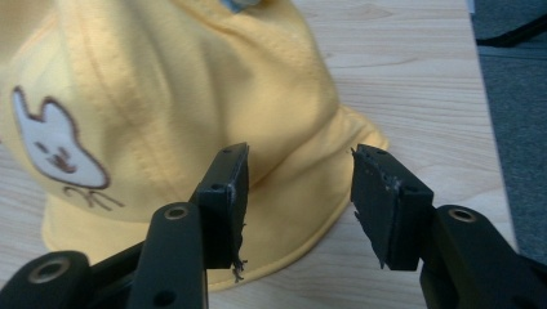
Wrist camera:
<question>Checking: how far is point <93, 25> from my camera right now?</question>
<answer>About 81 mm.</answer>
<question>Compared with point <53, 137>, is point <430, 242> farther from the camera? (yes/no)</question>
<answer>No.</answer>
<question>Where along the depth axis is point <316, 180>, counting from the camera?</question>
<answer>About 152 mm.</answer>
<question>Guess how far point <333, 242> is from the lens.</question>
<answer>About 146 mm.</answer>
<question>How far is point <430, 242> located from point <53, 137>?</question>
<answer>About 123 mm.</answer>
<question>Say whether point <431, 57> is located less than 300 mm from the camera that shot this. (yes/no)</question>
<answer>Yes.</answer>
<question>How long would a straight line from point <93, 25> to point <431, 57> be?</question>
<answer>About 224 mm.</answer>
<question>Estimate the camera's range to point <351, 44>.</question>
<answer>About 236 mm.</answer>
